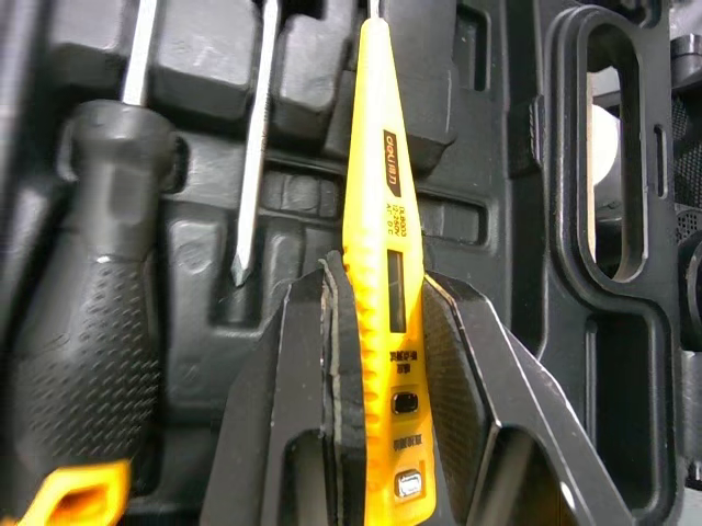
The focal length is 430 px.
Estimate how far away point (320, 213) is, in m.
0.118
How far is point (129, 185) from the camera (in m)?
0.094
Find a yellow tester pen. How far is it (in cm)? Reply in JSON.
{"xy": [380, 219], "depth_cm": 9.2}
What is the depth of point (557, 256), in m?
0.135
